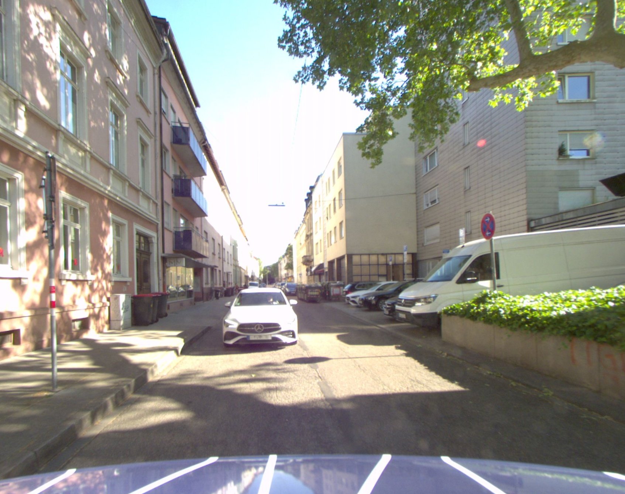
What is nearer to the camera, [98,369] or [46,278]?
[98,369]

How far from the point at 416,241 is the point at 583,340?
82.8 ft

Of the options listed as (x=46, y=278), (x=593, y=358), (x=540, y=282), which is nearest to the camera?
(x=593, y=358)

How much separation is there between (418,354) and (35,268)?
28.5 ft

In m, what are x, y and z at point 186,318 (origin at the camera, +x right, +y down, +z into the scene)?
(-5.66, 3.16, 14.19)

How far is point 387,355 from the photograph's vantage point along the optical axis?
25.1 feet

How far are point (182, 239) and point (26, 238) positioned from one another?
418 inches

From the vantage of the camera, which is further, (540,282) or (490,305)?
(540,282)

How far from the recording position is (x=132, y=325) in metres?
10.9

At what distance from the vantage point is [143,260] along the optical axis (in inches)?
512

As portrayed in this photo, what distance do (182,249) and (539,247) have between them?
14.5m

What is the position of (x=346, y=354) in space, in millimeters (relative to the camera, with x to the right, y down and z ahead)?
(736, 2492, 7646)

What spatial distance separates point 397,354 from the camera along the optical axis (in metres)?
7.82

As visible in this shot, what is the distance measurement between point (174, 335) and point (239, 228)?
5058cm

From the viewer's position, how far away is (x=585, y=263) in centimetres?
957

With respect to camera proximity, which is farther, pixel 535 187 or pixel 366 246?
pixel 366 246

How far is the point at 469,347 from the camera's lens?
7.37 meters

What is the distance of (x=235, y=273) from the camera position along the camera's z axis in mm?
48886

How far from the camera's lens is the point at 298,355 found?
24.7ft

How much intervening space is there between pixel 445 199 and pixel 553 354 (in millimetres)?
21462

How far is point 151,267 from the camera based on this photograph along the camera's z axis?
13.8 meters

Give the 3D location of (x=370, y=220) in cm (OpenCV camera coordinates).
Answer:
(463, -208, 2933)

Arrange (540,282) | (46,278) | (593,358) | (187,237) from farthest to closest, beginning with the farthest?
1. (187,237)
2. (540,282)
3. (46,278)
4. (593,358)
